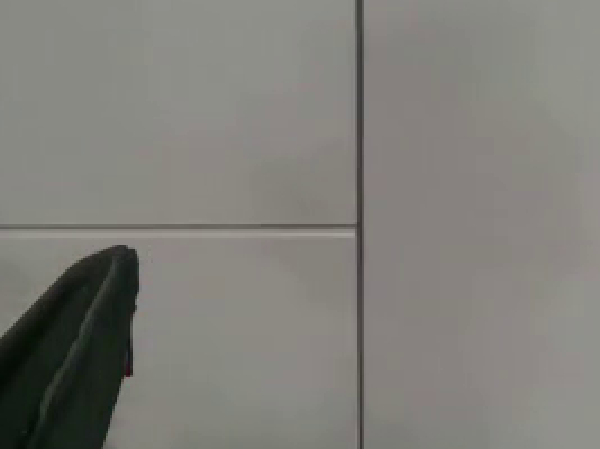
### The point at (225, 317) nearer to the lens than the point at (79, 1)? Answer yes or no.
No

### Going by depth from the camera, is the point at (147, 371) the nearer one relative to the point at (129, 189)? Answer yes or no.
No

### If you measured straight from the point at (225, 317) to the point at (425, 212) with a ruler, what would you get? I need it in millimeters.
Best guess: 92 mm.

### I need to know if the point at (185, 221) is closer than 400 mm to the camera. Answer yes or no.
Yes

